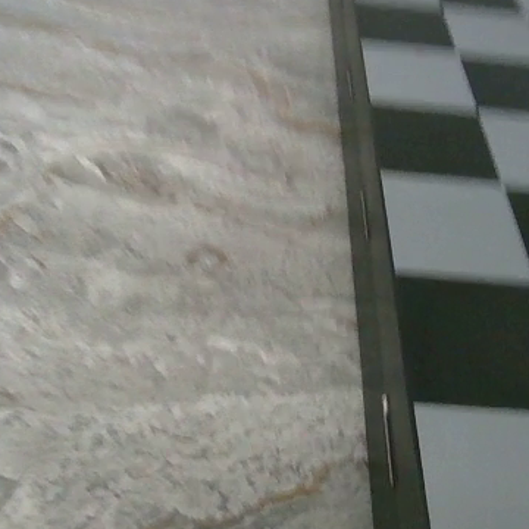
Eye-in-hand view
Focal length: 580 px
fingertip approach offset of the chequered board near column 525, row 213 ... 9.3 centimeters
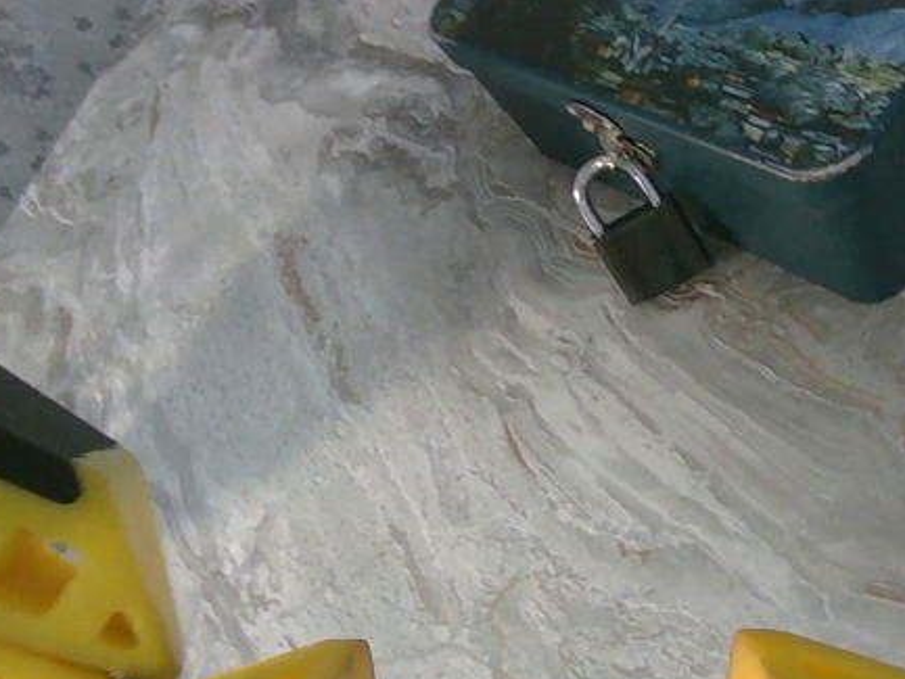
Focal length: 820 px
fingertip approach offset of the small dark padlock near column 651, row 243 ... 19.1 centimeters
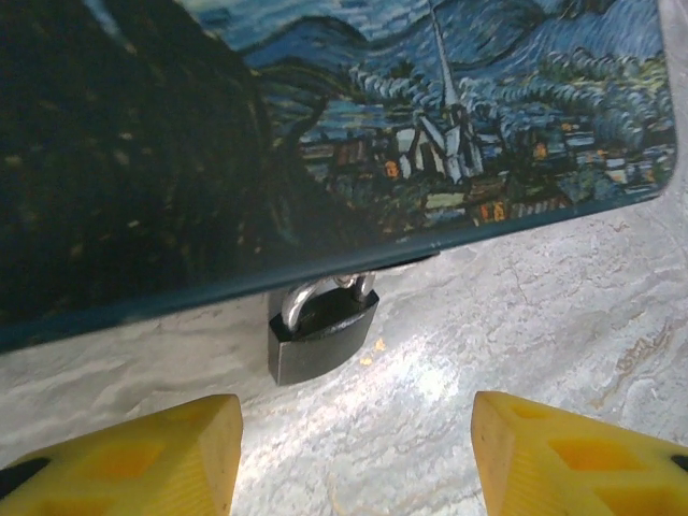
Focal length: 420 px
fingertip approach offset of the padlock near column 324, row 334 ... 2.5 centimeters
